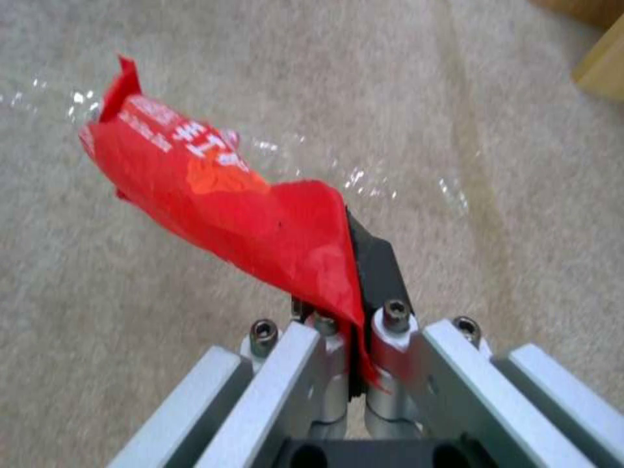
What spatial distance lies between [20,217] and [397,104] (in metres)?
0.40

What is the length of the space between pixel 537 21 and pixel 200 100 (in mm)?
669

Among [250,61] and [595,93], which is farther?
[595,93]

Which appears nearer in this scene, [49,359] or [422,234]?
[49,359]

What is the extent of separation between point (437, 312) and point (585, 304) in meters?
0.21

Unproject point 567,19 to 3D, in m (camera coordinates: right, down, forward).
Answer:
(0.542, -0.342, 0.670)

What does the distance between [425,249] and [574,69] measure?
47.5cm

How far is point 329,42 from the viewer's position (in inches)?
16.98

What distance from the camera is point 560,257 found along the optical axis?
0.39m

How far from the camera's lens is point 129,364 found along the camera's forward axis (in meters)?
0.23

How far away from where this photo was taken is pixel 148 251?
262mm

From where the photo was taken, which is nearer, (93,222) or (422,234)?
(93,222)

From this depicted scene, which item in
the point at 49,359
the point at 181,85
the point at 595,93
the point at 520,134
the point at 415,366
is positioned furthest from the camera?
the point at 595,93

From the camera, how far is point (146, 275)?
0.25 metres

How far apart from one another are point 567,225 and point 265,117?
406mm

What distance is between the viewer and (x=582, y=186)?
457 mm

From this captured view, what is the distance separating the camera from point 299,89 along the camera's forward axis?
383mm

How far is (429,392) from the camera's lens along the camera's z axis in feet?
0.25

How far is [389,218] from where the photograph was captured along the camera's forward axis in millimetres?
346

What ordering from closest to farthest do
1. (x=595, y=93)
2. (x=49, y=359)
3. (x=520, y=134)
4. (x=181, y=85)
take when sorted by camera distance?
(x=49, y=359), (x=181, y=85), (x=520, y=134), (x=595, y=93)

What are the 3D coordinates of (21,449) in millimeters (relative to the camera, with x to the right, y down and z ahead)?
(-180, 100, 197)

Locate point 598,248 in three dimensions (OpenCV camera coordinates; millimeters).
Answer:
(379, 14, 416)

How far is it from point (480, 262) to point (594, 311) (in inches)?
6.00
